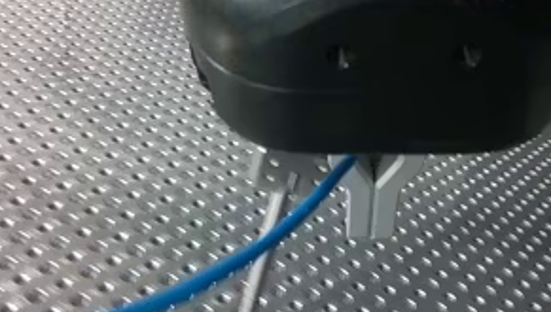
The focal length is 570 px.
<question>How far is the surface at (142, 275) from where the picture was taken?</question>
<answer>The surface at (142, 275) sits about 313 millimetres away.</answer>
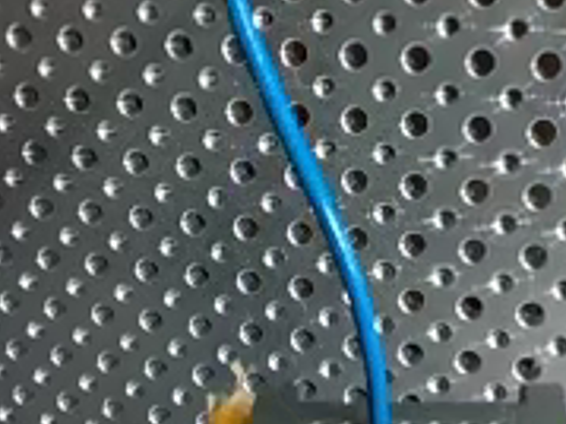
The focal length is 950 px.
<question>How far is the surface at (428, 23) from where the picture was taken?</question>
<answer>The surface at (428, 23) sits about 290 millimetres away.</answer>
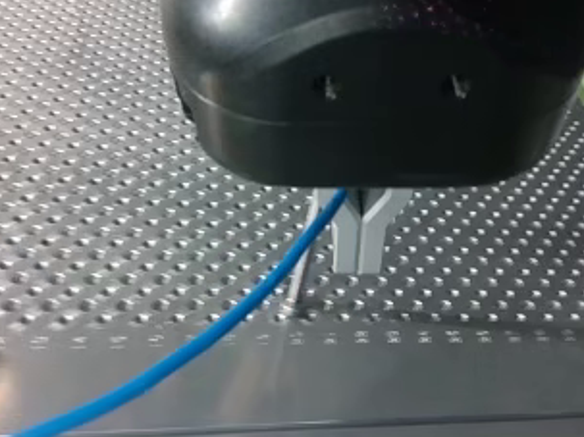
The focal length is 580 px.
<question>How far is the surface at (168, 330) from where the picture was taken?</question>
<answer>The surface at (168, 330) sits about 334 millimetres away.</answer>
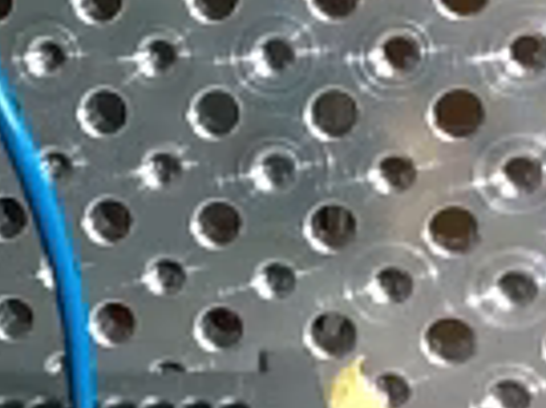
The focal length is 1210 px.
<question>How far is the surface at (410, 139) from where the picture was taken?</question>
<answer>The surface at (410, 139) sits about 210 millimetres away.</answer>
